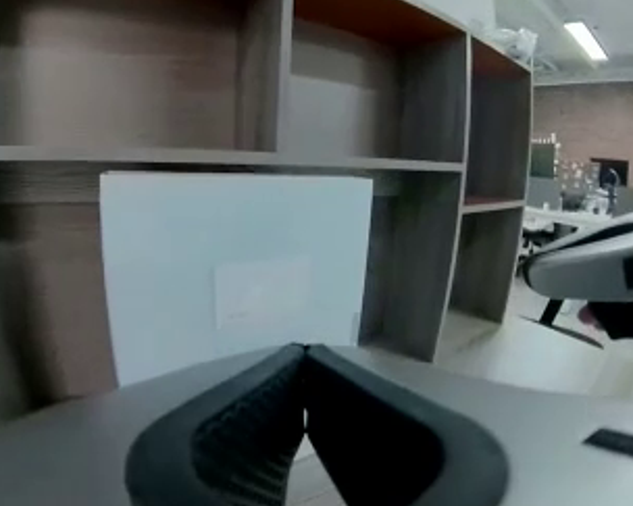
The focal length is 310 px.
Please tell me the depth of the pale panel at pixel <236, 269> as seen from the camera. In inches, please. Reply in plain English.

9.9 in, roughly.

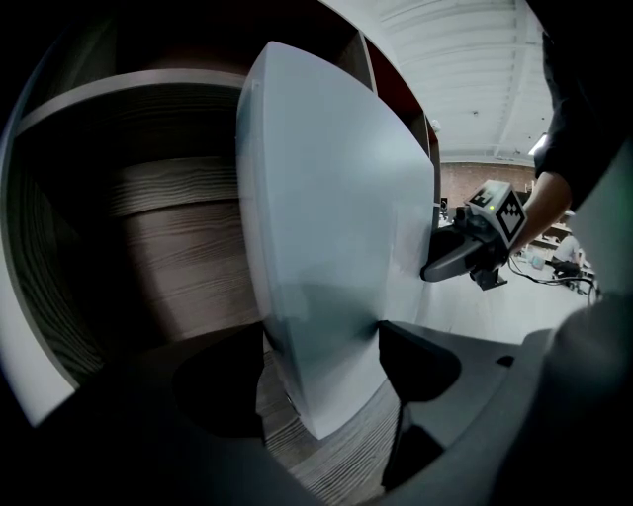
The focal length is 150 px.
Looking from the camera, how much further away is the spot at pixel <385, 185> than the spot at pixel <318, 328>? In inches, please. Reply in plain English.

I'd say 0.8 in.

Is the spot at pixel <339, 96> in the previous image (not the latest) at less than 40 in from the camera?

Yes.

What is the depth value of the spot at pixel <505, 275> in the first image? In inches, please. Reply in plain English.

The camera is 26.3 in from the spot at pixel <505, 275> in the first image.

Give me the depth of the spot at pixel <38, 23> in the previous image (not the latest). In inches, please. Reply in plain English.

Around 8.5 in.

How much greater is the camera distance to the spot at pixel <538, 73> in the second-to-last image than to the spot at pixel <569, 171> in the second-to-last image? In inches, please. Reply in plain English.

The spot at pixel <538, 73> in the second-to-last image sits 57.9 in further back.

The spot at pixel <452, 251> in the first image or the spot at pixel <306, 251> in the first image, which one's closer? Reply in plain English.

The spot at pixel <306, 251> in the first image is nearer the lens.

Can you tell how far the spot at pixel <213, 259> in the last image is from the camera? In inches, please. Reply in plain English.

That's 6.8 in.

